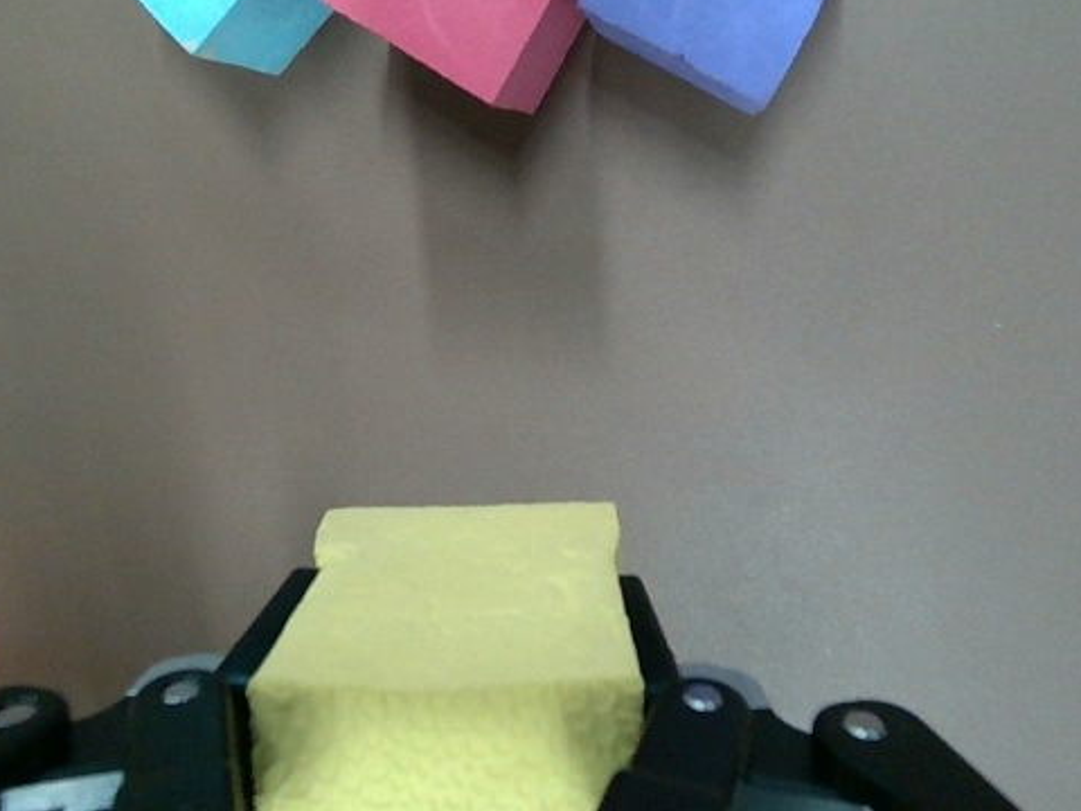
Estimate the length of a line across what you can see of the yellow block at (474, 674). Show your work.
Actual size ≈ 5.5 cm
Edge pixels: (257, 674), (638, 674)
Size in the image = 638 − 257 = 381 px
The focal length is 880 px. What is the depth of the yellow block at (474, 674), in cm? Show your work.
Distance = focal length × actual size / size in the image = 880 × 5.5 / 381 = 12.7 cm
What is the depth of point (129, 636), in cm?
37.0
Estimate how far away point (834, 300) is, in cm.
29.1
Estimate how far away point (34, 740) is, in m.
0.10
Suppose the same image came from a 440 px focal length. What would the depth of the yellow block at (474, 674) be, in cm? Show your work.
Distance = focal length × actual size / size in the image = 440 × 5.5 / 381 = 6.4 cm
